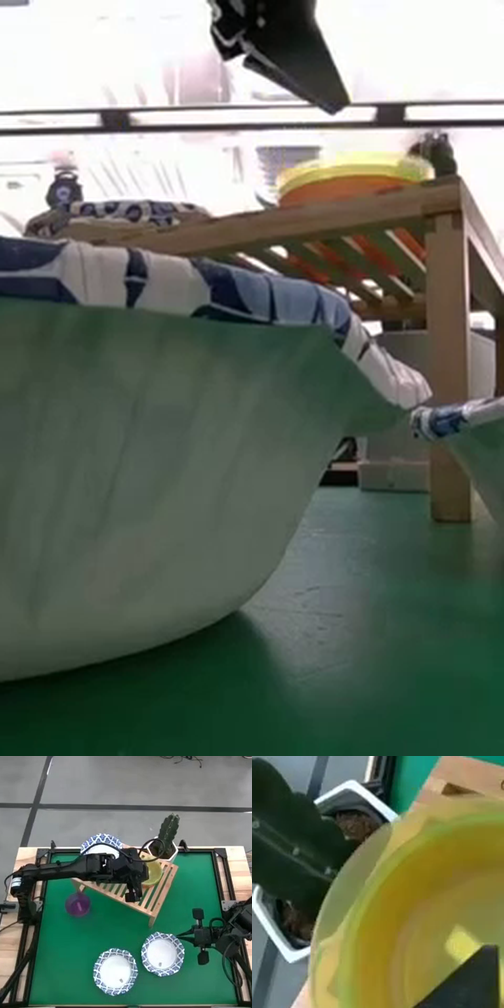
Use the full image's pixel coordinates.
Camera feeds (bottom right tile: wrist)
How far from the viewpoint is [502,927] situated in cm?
18.5

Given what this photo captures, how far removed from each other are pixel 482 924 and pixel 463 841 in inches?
1.48

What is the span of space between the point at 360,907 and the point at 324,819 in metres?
0.131

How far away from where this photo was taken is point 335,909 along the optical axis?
211 mm

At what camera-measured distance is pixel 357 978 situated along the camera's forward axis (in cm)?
19.9

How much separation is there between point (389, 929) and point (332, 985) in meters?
0.035

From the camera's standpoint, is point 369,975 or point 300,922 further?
point 300,922

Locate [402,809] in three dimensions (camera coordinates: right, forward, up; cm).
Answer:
(2.9, 51.7, 8.3)

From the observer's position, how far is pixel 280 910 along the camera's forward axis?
373mm

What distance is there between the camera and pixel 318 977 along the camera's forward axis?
199mm

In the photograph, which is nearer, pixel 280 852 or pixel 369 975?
pixel 369 975

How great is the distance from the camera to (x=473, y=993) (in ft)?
0.247

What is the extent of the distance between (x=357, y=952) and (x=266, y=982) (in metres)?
1.683

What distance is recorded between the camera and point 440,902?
0.678ft

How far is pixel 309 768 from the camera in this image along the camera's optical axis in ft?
7.030

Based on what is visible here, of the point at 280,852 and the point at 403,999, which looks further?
the point at 280,852

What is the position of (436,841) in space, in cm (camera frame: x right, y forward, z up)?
(2.6, 19.6, 1.8)
